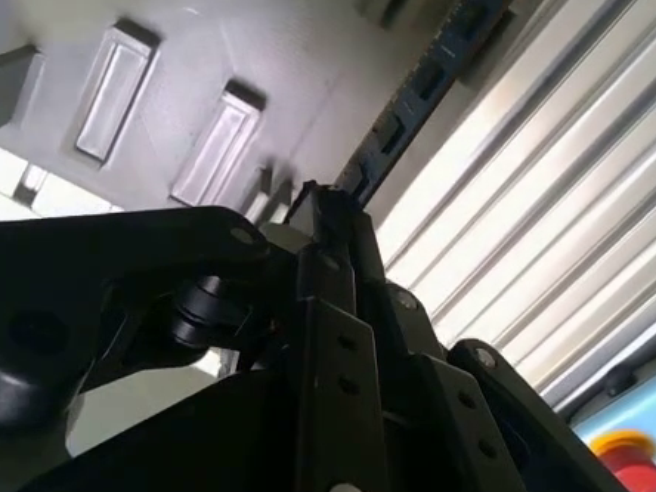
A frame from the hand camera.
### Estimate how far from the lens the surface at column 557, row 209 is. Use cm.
It's about 27.4 cm away.

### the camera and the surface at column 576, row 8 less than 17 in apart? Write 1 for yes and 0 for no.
1

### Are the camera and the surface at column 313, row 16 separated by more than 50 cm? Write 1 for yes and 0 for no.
0

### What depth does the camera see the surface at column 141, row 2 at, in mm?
Roughly 219 mm.

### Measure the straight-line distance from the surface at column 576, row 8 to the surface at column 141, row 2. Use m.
0.170 m or so.

